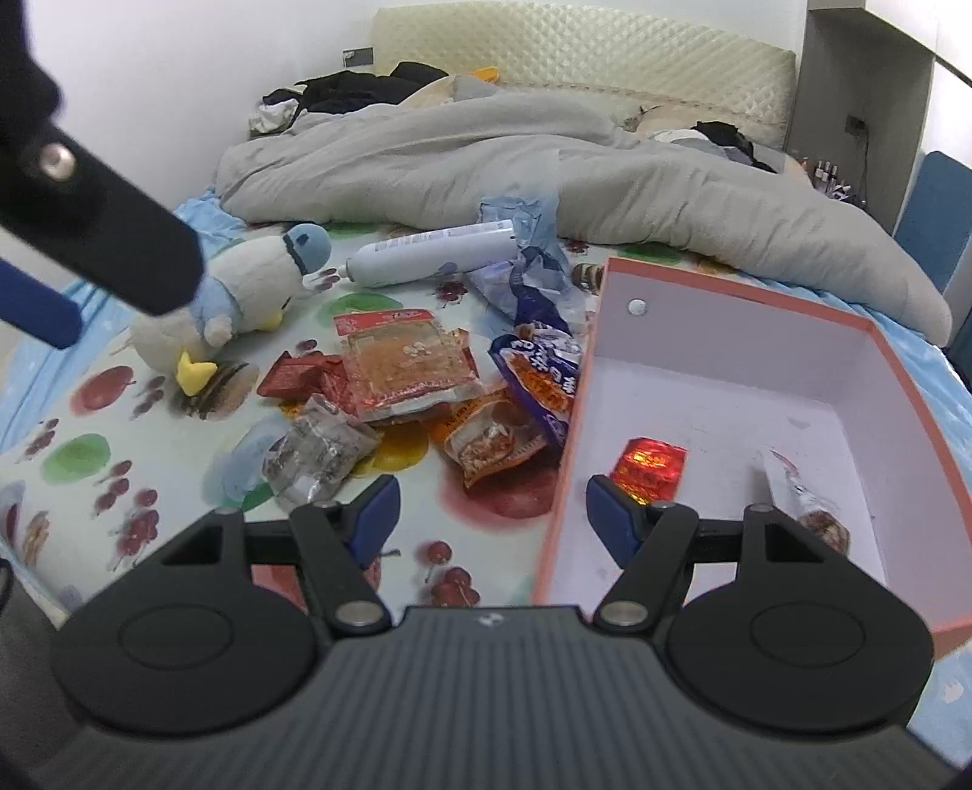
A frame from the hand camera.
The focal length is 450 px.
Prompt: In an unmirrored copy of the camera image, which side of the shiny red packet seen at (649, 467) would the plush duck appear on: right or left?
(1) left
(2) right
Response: (1) left

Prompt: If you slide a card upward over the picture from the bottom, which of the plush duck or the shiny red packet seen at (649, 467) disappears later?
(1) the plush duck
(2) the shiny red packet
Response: (1) the plush duck

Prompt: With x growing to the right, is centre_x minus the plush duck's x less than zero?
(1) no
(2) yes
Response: (1) no

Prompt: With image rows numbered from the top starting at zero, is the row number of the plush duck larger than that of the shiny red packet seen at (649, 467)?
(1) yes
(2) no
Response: (2) no

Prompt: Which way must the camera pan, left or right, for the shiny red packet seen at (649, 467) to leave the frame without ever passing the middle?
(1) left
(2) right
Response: (1) left

